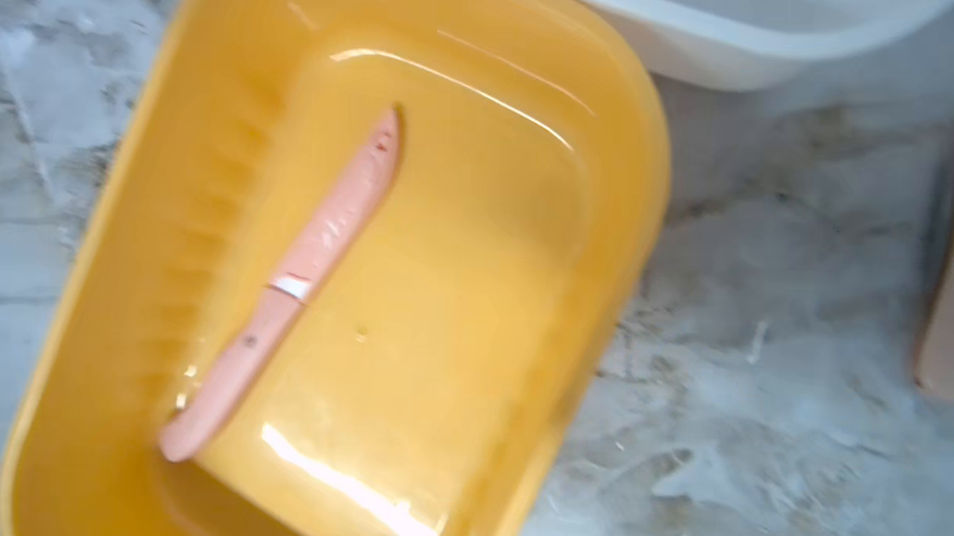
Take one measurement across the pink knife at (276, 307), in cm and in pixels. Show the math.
True span ≈ 16.5 cm
Opposite edges: (170, 459), (399, 134)
Apparent span = √((399 − 170)² + (459 − 134)²) = 398 px
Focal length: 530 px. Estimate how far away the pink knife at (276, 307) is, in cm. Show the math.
Distance = focal length × true span / apparent span = 530 × 16.5 / 398 = 22.0 cm
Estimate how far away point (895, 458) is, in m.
0.193
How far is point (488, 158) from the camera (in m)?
0.216
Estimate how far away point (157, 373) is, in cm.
22.5
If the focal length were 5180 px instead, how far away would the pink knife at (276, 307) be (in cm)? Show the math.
Distance = focal length × true span / apparent span = 5180 × 16.5 / 398 = 214.7 cm
